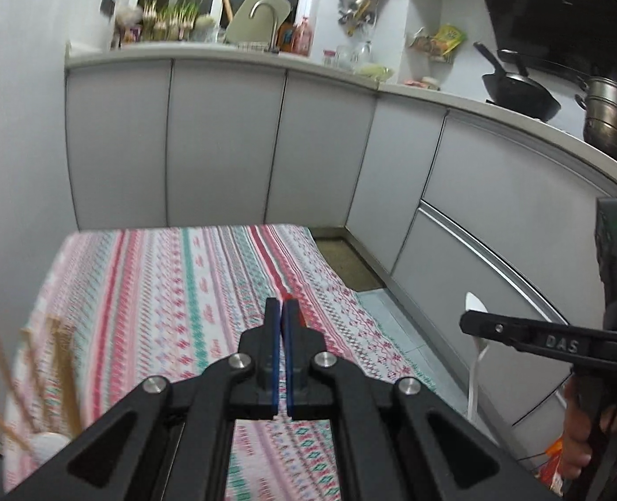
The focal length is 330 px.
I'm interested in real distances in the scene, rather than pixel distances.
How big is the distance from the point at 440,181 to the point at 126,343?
2.916 ft

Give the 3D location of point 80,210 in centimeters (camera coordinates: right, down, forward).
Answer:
(-84.1, -14.6, 76.8)

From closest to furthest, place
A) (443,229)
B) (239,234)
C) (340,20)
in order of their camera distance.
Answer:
(239,234), (443,229), (340,20)

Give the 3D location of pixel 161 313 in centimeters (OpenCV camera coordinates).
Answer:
(-22.2, 10.0, 37.7)

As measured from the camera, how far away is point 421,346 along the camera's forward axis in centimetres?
86.5

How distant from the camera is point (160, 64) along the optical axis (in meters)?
0.64

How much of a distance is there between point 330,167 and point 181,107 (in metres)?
0.62

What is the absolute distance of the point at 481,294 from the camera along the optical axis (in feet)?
2.18

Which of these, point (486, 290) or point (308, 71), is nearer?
point (486, 290)

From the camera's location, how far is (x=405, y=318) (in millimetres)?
975

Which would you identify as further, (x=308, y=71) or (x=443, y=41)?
(x=443, y=41)

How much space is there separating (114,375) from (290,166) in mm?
917

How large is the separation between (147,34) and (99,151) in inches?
29.65

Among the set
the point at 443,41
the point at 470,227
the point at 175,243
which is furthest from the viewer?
the point at 443,41

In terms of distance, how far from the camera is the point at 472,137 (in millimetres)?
646

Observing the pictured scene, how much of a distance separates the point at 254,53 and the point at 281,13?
54.0cm

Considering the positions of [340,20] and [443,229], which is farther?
[340,20]

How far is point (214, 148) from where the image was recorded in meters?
0.87

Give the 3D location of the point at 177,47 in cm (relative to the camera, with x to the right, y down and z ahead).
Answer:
(-38.7, -63.4, 62.0)

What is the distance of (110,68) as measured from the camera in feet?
1.85

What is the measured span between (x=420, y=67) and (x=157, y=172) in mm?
1455

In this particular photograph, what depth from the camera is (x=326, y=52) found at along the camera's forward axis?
126.3 centimetres

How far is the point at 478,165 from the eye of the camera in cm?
64.6
